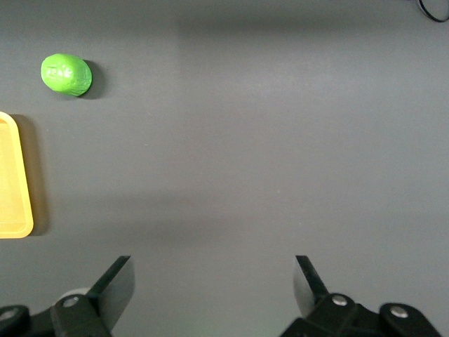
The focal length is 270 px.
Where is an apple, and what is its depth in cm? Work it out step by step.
Position in the image: (66, 74)
Endpoints: (61, 93), (71, 54)
Span in the image = √((71 - 61)² + (93 - 54)²) = 40 px
Real span ≈ 7.2 cm
Depth = focal length × real span / span in the image = 270 × 7.2 / 40 = 48.6 cm
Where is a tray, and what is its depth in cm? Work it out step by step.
Position in the image: (13, 182)
Endpoints: (17, 124), (17, 238)
Span in the image = 238 - 124 = 114 px
Real span ≈ 24.0 cm
Depth = focal length × real span / span in the image = 270 × 24.0 / 114 = 56.8 cm
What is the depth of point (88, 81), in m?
0.519
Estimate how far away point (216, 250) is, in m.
0.597
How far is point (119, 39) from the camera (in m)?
0.519
